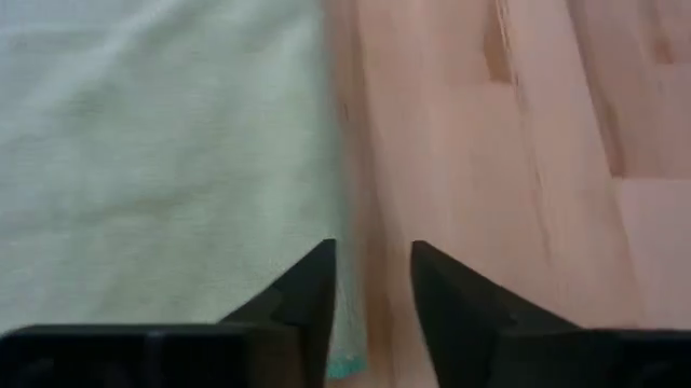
**Question:** How much distance separates the camera from the point at (470, 79)?
[A] 10.7 cm [B] 18.4 cm [C] 31.8 cm [D] 6.2 cm
**Answer:** B

**Question:** Do you think the point at (493, 54) or the point at (470, 271) is closer to the camera?
[A] the point at (470, 271) [B] the point at (493, 54)
**Answer:** A

**Question:** Estimate depth: the point at (608, 18).
[A] 20.1 cm [B] 86.9 cm [C] 9.7 cm [D] 41.8 cm
**Answer:** A

**Question:** Camera-to-point at (505, 49) range?
[A] 30.3 cm [B] 12.0 cm [C] 48.2 cm [D] 19.1 cm
**Answer:** D

**Question:** From the camera, how far is the point at (578, 92)?
[A] 18.6 cm [B] 12.4 cm [C] 28.1 cm [D] 8.2 cm
**Answer:** A

